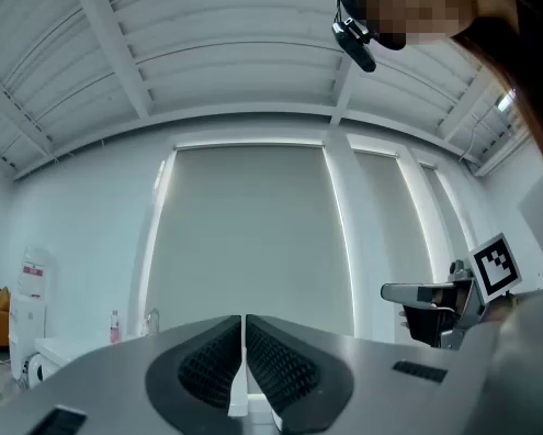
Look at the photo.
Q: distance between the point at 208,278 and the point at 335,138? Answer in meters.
roughly 1.813 meters
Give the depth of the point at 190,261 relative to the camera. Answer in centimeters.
roughly 115.3 centimeters
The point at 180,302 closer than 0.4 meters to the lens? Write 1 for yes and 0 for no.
0
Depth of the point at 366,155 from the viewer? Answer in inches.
roughly 73.2 inches
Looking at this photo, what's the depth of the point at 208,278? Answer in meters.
roughly 1.120 meters
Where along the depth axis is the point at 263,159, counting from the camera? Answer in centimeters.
roughly 168.1 centimeters
